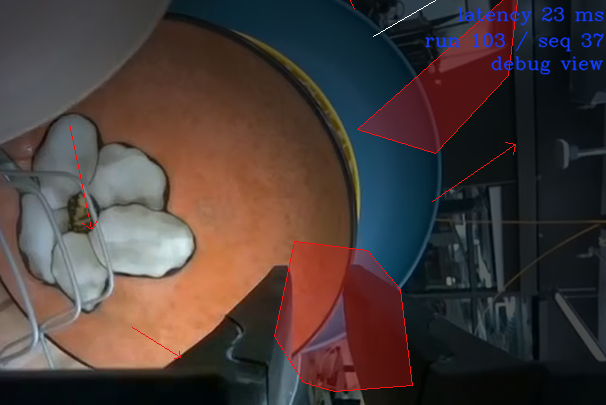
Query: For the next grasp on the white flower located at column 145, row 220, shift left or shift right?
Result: left
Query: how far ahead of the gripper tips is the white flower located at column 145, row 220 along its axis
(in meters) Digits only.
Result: 0.112
